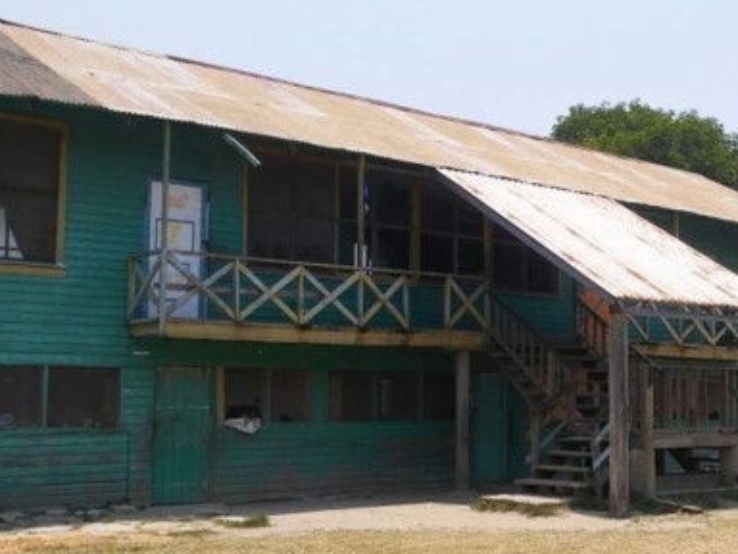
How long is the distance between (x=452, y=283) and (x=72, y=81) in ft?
21.4

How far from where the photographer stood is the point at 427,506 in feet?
54.9

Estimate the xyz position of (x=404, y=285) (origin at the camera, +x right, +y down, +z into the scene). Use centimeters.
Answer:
(55, 13, 1810)

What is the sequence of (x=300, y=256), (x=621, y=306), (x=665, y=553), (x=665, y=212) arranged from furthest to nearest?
(x=665, y=212), (x=300, y=256), (x=621, y=306), (x=665, y=553)

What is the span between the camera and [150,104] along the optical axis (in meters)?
16.2

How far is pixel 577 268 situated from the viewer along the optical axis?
15705 millimetres

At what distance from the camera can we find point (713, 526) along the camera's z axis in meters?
14.4

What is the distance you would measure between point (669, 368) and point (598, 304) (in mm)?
4259

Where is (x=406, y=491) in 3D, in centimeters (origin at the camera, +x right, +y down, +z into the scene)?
(61, 351, 1921)

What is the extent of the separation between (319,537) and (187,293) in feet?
13.9

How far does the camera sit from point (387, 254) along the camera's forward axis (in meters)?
19.5

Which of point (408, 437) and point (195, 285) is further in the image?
point (408, 437)

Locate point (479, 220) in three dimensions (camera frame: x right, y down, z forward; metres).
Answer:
(1.95, -1.00, 20.74)

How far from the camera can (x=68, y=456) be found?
1588cm

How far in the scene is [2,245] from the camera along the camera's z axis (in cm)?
1562

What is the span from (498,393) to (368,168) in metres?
5.01

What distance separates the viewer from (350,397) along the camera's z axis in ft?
62.5

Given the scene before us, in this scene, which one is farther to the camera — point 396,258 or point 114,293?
point 396,258

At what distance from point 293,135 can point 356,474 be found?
18.3ft

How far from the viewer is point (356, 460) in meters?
18.9

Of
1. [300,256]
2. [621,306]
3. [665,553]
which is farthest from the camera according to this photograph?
[300,256]

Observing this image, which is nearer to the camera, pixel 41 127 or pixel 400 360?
pixel 41 127

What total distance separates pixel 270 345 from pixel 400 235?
3.21m
